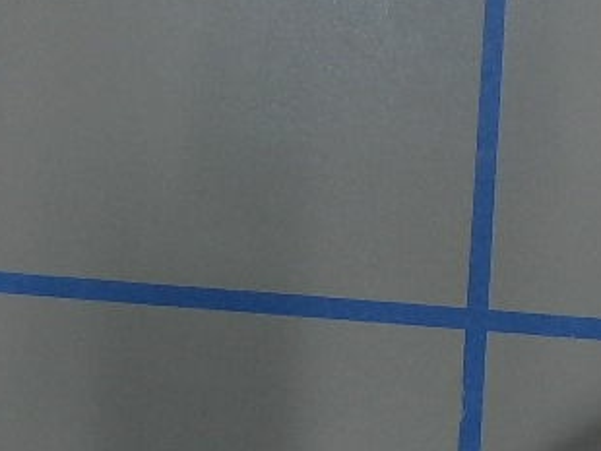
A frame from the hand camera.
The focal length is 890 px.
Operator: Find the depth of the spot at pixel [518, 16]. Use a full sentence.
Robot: The distance between the lens and the spot at pixel [518, 16] is 43.6 cm.
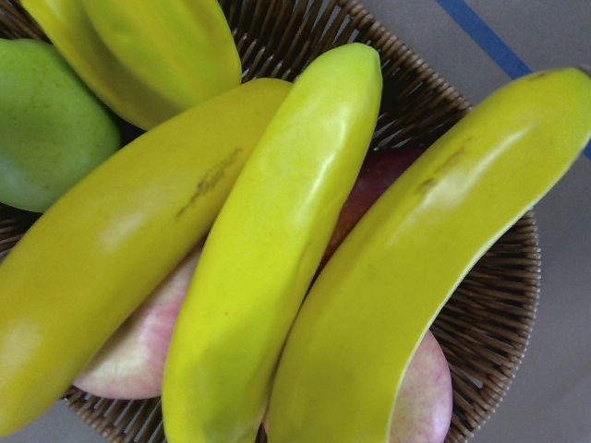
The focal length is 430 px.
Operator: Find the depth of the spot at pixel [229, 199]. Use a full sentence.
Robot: The distance between the lens and the spot at pixel [229, 199] is 14.2 cm.
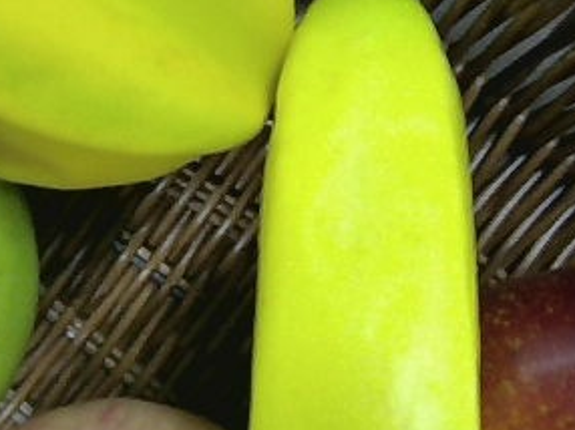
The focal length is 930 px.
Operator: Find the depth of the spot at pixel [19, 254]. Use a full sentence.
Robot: The distance between the lens and the spot at pixel [19, 254] is 17.3 cm.
